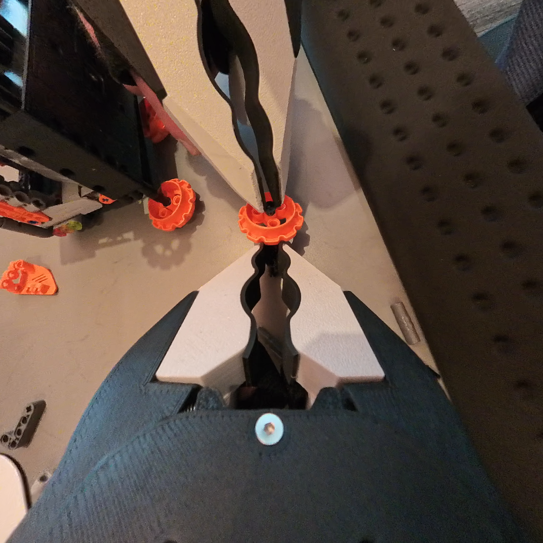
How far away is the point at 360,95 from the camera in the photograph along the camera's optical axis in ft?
0.498

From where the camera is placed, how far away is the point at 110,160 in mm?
124

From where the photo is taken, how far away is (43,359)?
0.172 metres

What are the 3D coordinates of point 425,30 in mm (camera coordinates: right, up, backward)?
(103, 160, -152)

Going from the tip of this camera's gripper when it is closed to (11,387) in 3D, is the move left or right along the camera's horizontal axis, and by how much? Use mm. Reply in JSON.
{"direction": "left", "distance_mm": 197}

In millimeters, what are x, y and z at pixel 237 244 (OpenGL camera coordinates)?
(-25, 19, -166)

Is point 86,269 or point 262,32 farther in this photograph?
point 86,269

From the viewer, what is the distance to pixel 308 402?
13.3 cm

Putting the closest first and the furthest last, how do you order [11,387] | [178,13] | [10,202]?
[178,13]
[10,202]
[11,387]

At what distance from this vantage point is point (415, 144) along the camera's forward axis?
139mm

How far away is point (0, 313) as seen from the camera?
0.612 feet

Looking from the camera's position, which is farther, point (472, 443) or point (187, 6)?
point (472, 443)

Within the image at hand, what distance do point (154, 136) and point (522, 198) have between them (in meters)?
0.245

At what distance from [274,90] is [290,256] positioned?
7.5 centimetres

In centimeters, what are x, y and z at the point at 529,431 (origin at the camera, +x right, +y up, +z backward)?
(11.8, -7.3, -10.5)

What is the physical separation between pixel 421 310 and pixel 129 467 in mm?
143

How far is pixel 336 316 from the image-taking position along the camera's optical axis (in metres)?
0.083

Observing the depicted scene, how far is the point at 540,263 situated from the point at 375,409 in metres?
0.132

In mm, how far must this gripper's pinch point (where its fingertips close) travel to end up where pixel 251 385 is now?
89

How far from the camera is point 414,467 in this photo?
0.144 ft

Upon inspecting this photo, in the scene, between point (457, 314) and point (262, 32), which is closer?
point (262, 32)

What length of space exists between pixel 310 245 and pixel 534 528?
0.553 ft

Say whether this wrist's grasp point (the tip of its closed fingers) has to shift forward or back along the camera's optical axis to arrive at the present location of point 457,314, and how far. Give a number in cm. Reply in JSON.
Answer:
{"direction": "back", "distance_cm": 3.2}

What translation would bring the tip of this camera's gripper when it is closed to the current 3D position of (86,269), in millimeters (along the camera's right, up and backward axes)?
(-148, -14, -30)

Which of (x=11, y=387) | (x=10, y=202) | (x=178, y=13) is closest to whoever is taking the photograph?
(x=178, y=13)

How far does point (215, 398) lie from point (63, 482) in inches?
1.23

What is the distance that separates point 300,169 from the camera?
16.9 centimetres
